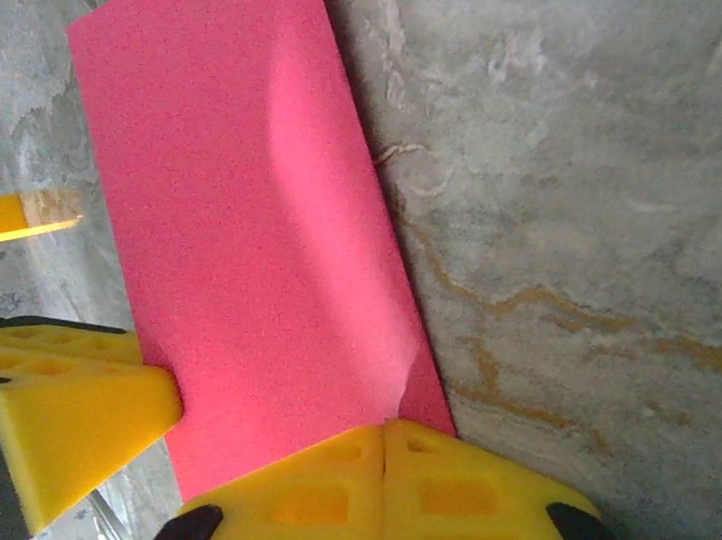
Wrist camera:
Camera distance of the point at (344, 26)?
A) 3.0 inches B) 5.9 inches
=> A
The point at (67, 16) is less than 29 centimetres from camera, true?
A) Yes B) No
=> A
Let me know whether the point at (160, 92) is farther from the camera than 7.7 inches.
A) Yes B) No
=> B
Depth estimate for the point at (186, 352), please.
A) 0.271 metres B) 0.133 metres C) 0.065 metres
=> B
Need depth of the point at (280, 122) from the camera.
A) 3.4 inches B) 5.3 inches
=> A
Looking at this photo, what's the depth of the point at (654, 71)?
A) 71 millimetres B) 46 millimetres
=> B
